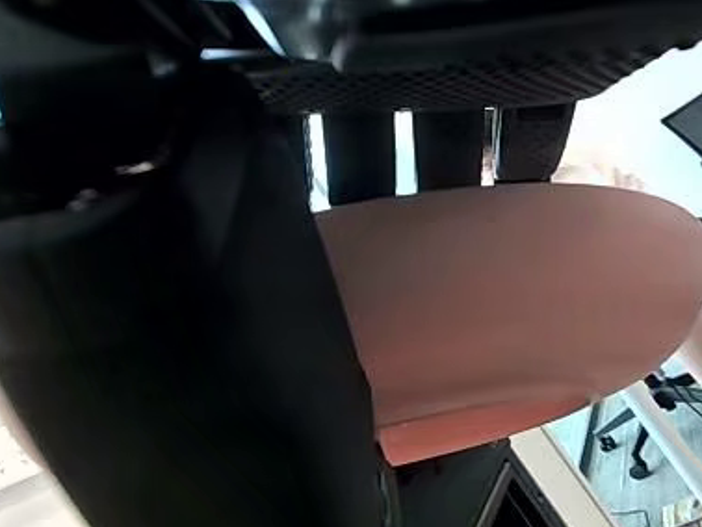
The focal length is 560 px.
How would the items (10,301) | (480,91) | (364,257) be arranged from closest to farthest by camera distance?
(10,301), (480,91), (364,257)

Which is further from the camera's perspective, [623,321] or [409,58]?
[623,321]

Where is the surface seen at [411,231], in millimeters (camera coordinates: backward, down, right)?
(-96, -5, 10)

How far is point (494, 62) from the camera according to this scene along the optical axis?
0.198ft

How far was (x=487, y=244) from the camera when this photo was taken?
9.7 centimetres

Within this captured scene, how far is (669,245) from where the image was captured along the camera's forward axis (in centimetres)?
11.5

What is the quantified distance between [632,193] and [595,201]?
11mm

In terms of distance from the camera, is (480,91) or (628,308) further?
(628,308)

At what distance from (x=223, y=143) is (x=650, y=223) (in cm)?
9.6

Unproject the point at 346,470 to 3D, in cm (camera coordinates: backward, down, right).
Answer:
(-6.4, 2.4, -0.1)

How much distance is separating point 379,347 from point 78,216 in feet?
0.194

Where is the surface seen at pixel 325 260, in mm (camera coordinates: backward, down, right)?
(-65, 0, -3)

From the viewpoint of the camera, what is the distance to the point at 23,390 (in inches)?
2.05

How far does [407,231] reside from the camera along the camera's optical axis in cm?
9.6

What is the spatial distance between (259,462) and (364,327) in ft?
0.133

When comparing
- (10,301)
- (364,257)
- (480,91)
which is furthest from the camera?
(364,257)

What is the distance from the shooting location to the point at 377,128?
104 millimetres

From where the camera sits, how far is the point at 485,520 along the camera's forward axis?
1.590 ft

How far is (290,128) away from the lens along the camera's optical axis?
0.280 ft

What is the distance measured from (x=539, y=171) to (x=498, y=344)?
0.131 feet

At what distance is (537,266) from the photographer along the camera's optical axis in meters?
0.101

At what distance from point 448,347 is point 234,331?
0.177 ft

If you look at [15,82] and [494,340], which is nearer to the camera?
[15,82]
